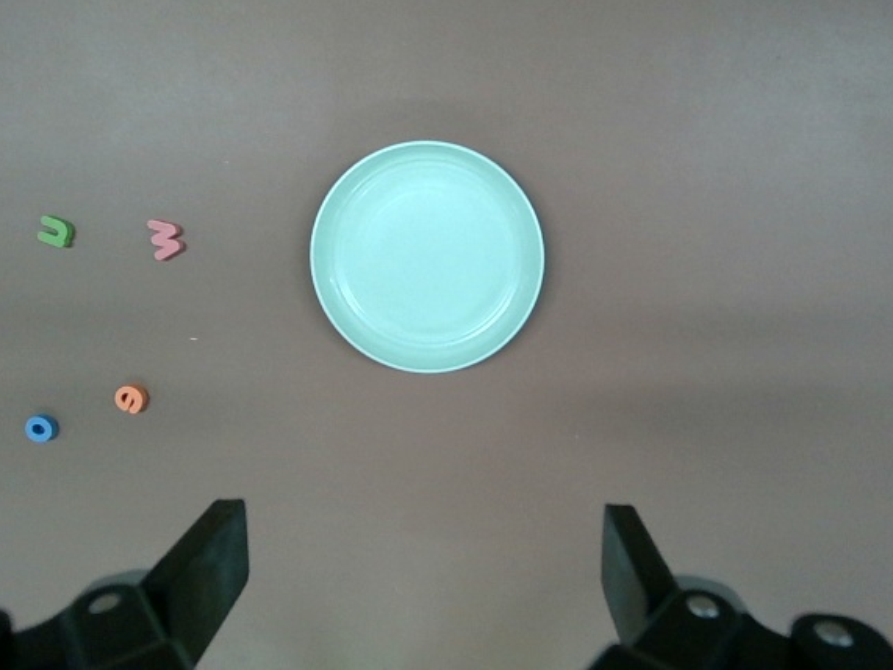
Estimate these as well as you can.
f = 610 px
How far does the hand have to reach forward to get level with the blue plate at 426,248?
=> 37.7 cm in the pointing direction.
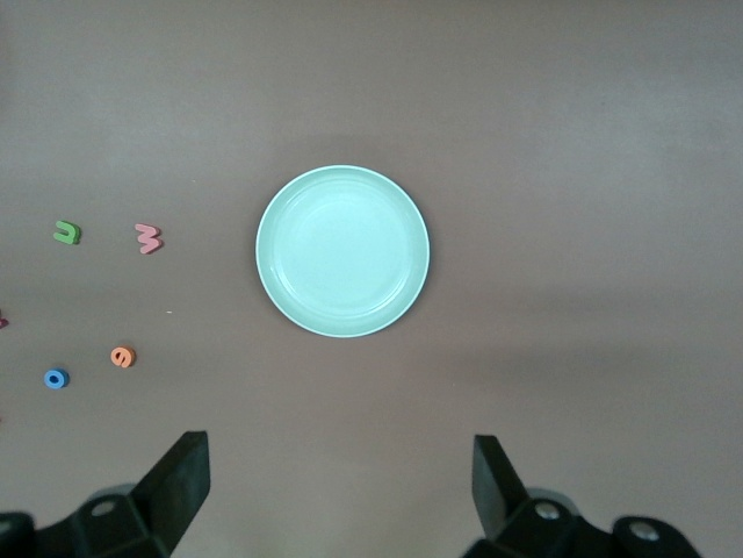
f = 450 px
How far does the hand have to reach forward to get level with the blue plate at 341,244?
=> 37.7 cm in the pointing direction.
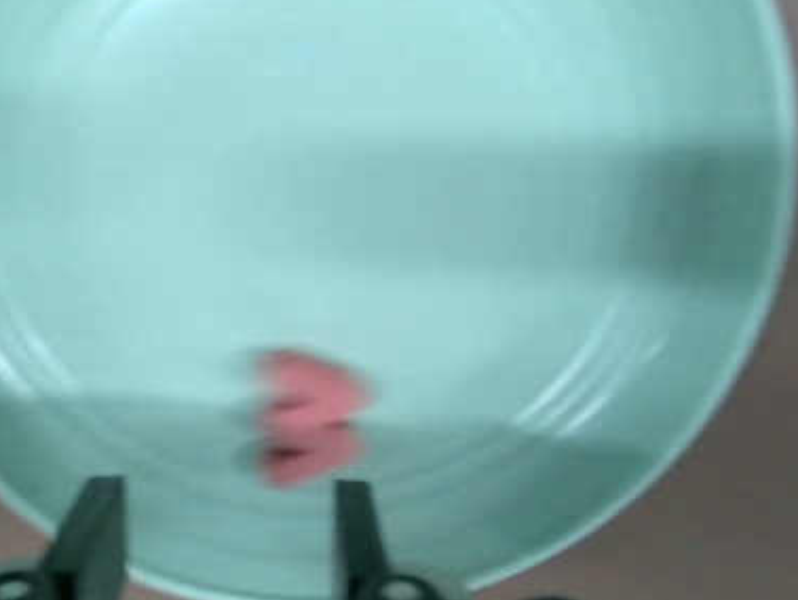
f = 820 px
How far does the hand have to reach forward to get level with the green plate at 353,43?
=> 2.8 cm in the pointing direction.
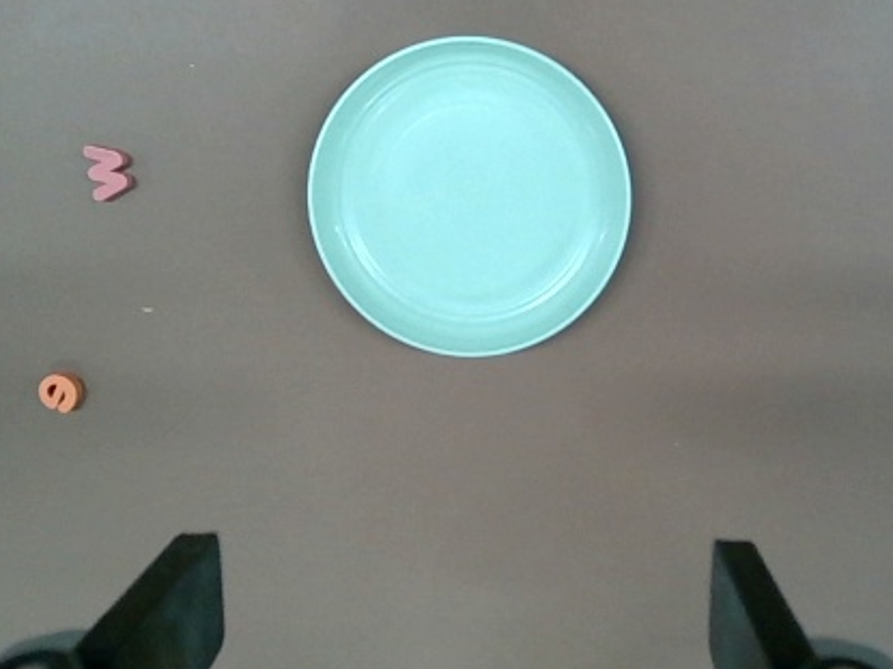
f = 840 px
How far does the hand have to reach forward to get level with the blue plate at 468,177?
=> 37.5 cm in the pointing direction.
